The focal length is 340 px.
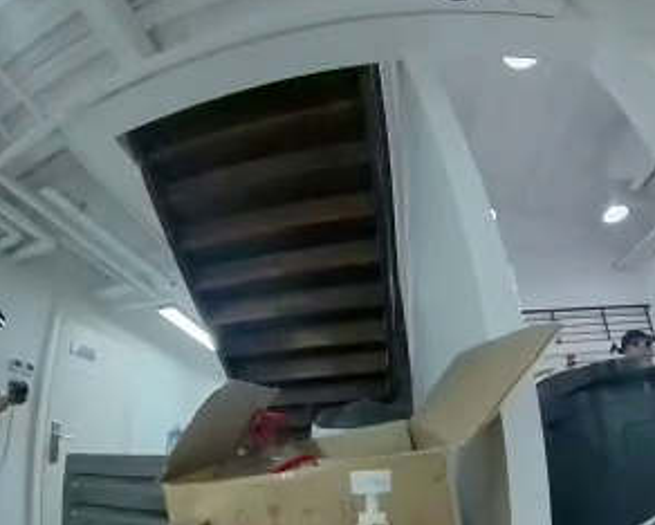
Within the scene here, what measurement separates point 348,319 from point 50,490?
259.1 cm

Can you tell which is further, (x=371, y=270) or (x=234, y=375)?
(x=234, y=375)

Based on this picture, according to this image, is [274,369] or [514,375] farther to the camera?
[274,369]

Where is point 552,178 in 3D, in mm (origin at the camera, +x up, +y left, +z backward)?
(1405, -3240, -4726)

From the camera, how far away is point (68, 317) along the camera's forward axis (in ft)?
7.96

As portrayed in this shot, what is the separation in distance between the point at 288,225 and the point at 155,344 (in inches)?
100.60

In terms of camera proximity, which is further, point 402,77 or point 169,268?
point 169,268

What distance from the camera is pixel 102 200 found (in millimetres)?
2179

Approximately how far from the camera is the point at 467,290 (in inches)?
37.30

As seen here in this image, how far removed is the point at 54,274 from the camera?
2.41m

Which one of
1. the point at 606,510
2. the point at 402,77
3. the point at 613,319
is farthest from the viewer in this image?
the point at 613,319

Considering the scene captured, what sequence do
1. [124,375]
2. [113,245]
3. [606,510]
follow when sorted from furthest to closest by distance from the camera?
[124,375] → [113,245] → [606,510]

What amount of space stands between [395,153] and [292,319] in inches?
49.17

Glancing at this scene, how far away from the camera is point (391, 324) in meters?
2.19

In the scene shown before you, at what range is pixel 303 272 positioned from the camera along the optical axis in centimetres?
207.2

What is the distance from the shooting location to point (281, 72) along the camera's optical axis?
1.51 m

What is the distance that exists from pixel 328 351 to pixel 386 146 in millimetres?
1429

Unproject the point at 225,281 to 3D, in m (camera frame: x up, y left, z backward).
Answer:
(-0.101, 0.637, -2.104)

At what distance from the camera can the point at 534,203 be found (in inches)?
205.69

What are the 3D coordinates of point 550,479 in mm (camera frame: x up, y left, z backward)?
(-560, -658, -731)

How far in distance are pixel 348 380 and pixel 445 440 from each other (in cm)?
208.4

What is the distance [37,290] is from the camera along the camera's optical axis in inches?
85.96

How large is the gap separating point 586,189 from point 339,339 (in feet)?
16.44
